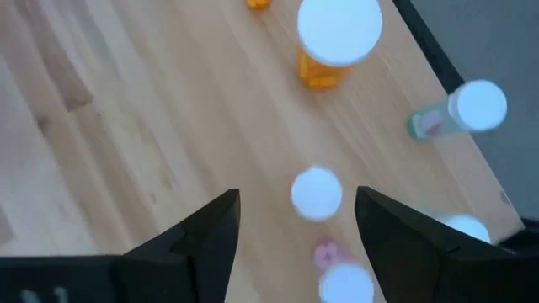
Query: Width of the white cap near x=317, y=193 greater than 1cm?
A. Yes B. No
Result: A
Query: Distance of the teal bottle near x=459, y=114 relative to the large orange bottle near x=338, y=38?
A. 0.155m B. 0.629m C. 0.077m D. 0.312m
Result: C
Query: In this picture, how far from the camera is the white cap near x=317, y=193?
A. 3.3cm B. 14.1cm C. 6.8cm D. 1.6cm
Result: B
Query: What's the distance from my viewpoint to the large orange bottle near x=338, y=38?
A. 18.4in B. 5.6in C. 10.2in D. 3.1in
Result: B
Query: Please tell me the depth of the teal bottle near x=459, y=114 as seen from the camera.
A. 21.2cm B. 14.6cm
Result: B
